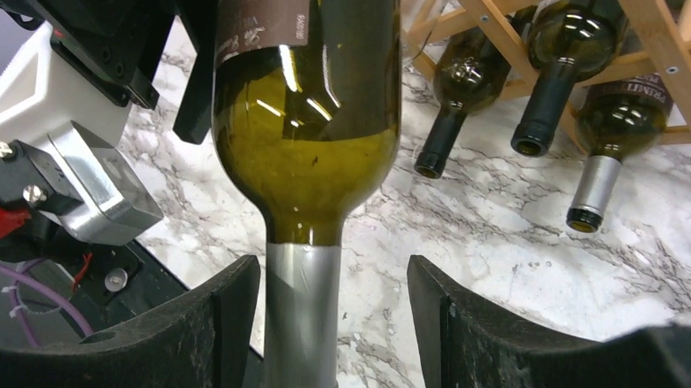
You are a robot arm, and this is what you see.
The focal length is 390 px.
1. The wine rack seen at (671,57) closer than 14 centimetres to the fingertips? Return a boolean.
false
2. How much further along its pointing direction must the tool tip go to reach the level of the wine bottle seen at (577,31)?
Looks like 22.4 centimetres.
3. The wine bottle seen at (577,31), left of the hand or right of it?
Easy: right.
